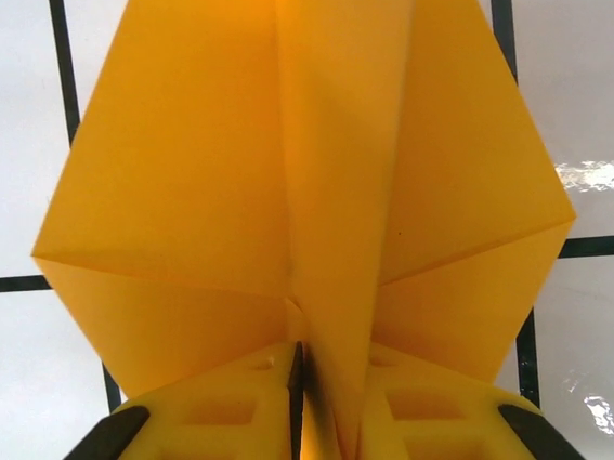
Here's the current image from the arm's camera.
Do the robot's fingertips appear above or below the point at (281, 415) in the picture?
Above
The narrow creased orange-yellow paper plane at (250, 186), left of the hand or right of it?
Left
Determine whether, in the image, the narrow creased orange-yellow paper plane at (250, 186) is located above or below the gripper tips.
Above
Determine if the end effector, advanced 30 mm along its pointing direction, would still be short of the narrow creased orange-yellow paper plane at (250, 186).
No
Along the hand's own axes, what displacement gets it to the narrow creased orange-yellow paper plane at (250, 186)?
15 mm left / 36 mm up / 14 mm forward
